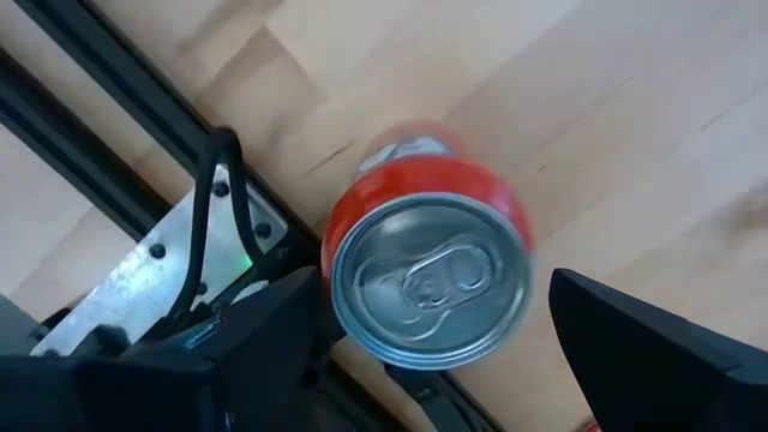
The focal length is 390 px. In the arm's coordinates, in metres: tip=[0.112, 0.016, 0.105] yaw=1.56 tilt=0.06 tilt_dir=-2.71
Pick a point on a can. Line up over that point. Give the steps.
Can: at (427, 239)
Where the gripper would land: (423, 287)
Offset right in the image ≈ 0.000 m
Offset up in the image ≈ 0.017 m
Image right, in the arm's axes = (cos(yaw), sin(yaw)) = (cos(1.56), sin(1.56)) = (0.011, 1.000)
Image up, in the arm's axes = (-sin(yaw), cos(yaw)) = (-1.000, 0.011)
Move = offset right · image right + offset up · image up = 0.000 · (0.011, 1.000) + 0.017 · (-1.000, 0.011) = (-0.017, 0.000) m
Goal = tip + move = (0.112, 0.016) + (-0.017, 0.000) = (0.095, 0.016) m
Distance to move = √((-0.017)² + 0.000²) = 0.017 m
Already lined up (within 0.02 m)? 0.017 < 0.02, so yes
